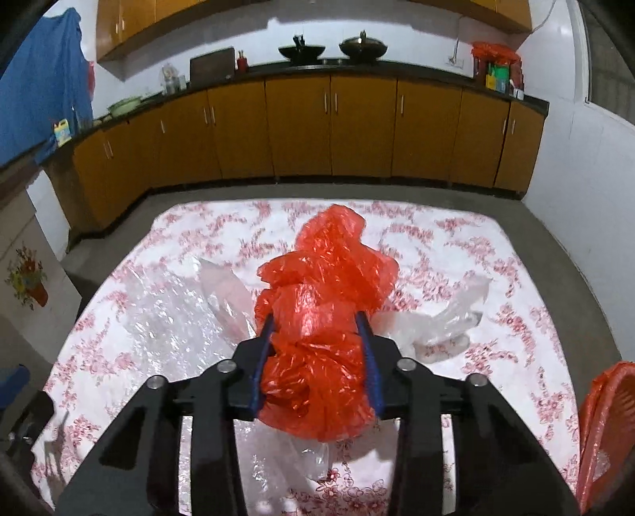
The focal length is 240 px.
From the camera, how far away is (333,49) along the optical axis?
127.5cm

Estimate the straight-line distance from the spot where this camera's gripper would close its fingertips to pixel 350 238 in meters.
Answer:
0.059

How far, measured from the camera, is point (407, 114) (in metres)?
1.182

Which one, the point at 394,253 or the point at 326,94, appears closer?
the point at 394,253

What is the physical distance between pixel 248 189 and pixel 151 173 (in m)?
0.867

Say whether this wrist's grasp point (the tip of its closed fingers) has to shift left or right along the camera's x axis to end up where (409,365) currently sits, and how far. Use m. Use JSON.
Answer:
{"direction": "right", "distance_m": 0.030}

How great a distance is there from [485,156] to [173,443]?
1.830 m

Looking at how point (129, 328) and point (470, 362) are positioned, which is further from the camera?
point (129, 328)

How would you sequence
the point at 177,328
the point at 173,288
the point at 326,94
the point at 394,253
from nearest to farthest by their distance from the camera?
the point at 177,328, the point at 173,288, the point at 394,253, the point at 326,94

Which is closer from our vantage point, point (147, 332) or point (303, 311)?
point (303, 311)

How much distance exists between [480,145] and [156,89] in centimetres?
265.3

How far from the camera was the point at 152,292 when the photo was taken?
218mm

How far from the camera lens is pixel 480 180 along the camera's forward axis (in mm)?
1375

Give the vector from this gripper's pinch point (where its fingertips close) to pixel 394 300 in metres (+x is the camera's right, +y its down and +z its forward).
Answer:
(0.068, 0.002, 0.082)

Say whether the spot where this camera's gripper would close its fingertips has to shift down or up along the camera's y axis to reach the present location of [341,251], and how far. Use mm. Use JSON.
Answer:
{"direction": "up", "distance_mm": 40}

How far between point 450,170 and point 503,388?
1591 mm

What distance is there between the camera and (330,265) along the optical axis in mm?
131

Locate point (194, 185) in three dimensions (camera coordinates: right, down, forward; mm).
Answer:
(-933, -550, 1627)

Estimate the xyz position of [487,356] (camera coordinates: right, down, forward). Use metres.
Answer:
(0.143, 0.083, 0.158)

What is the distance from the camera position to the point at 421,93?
42.44 inches

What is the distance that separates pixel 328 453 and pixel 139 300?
9.50 inches

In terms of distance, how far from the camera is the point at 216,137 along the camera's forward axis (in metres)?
1.343

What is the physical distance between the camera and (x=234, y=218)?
33.3 cm

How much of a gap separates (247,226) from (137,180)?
6.039ft

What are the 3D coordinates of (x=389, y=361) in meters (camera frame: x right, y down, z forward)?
(0.026, 0.037, 0.081)

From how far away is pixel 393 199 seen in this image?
1.381 meters

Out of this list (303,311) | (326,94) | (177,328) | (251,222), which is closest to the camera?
(303,311)
